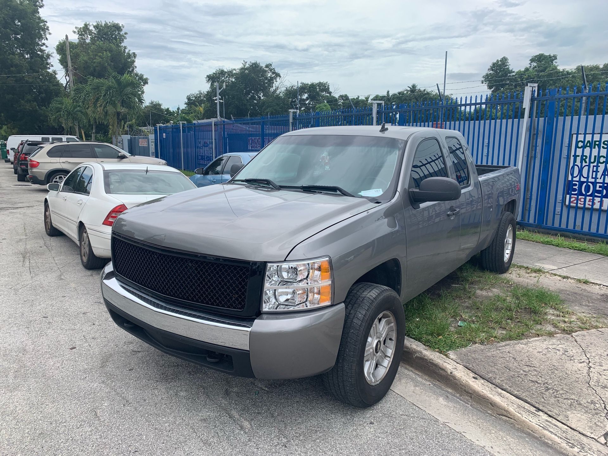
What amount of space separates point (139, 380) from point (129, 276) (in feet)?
2.62

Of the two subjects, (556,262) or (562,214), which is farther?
(562,214)

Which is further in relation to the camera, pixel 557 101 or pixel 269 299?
pixel 557 101

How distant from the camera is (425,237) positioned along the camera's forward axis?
3.96m

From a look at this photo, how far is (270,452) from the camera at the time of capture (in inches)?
111

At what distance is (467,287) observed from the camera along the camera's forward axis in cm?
566

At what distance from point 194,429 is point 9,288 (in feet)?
13.4

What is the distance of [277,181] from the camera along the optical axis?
4.26 m

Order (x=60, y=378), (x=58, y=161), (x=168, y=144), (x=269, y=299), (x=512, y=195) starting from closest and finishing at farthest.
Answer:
(x=269, y=299)
(x=60, y=378)
(x=512, y=195)
(x=58, y=161)
(x=168, y=144)

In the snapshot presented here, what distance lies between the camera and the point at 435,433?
308 centimetres

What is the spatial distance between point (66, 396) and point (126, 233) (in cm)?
121

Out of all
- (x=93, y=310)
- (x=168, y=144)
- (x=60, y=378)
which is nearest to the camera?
(x=60, y=378)

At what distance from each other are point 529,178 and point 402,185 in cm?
654

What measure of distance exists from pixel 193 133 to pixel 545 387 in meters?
20.7

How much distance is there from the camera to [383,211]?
3463mm

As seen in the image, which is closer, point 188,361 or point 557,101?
point 188,361

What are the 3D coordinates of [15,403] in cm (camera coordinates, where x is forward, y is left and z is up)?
(325, 197, -120)

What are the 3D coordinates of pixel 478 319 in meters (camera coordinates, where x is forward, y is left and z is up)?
(4.70, -1.72, -0.90)

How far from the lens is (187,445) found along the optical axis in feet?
9.34

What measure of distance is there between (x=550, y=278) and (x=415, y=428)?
13.3ft

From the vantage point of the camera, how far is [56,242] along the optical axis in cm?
859

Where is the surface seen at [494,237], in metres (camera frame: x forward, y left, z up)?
(6.07, -2.42, -0.13)

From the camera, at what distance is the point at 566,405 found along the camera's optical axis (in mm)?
3283
